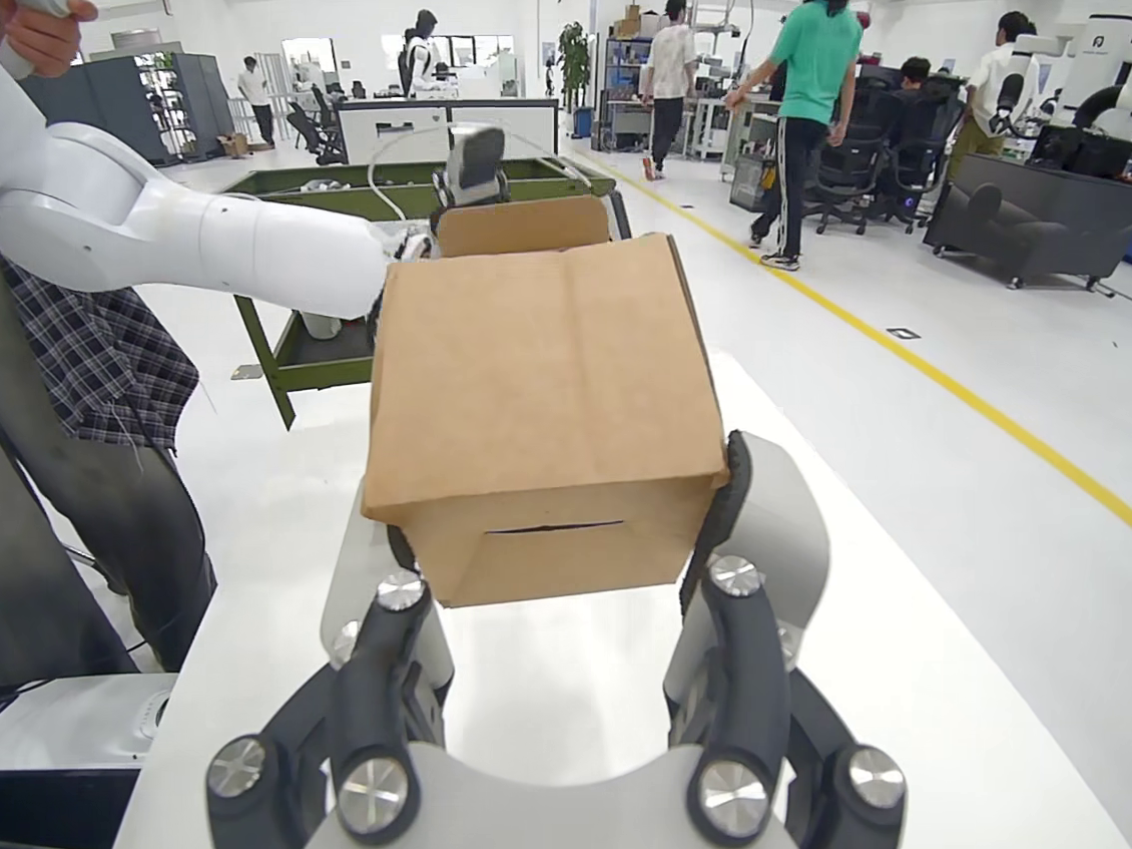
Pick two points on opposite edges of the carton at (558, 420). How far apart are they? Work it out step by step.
Real size ≈ 7.1 cm
Opposite edges: (369, 443), (717, 402)
Apparent size = √((717 − 369)² + (443 − 402)²) = 350 px
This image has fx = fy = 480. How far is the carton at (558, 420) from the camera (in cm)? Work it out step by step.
Distance from the camera = focal length × real size ÷ apparent size = 480 × 7.1 ÷ 350 = 9.7 cm
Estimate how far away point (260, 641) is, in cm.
36.7
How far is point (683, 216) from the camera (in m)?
4.390
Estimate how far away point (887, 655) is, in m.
0.344
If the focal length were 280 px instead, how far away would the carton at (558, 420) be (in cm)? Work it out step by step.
Distance from the camera = focal length × real size ÷ apparent size = 280 × 7.1 ÷ 350 = 5.7 cm
